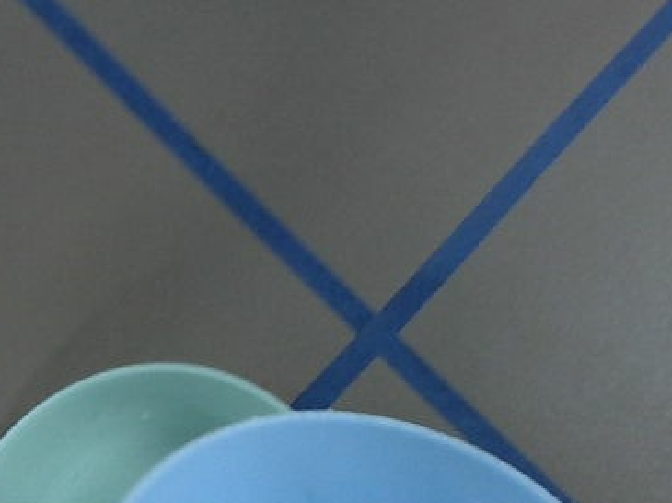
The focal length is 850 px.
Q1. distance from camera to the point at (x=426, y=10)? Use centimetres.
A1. The depth is 34.0 cm.

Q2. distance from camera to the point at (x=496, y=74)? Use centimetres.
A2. The depth is 33.5 cm.

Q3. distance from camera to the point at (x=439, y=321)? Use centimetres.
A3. The depth is 30.5 cm.

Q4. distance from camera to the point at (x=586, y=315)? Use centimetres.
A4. The depth is 31.2 cm.

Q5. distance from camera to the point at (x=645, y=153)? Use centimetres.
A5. The depth is 33.3 cm.

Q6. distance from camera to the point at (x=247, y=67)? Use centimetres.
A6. The depth is 32.4 cm.

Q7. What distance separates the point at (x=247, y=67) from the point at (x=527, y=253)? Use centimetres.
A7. 12.5 cm or so.

